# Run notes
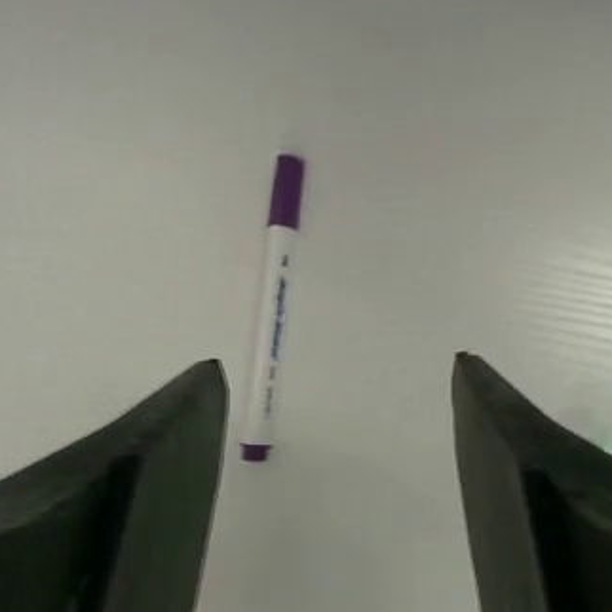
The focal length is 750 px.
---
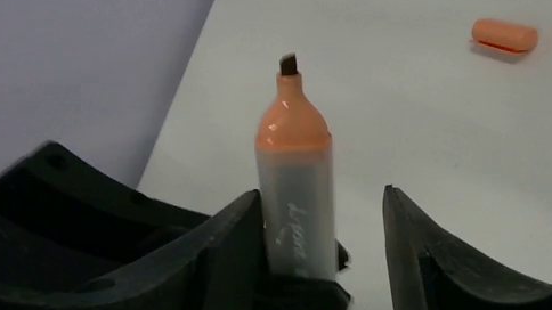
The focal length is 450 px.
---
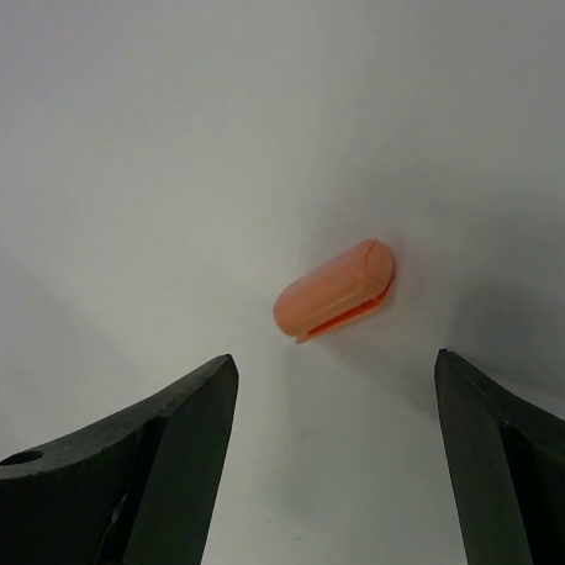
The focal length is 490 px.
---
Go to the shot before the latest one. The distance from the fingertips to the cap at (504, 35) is 0.212 metres.
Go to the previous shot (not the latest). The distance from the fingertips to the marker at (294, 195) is 0.012 metres.
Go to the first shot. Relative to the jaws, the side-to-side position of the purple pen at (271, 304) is 0.032 metres to the left.
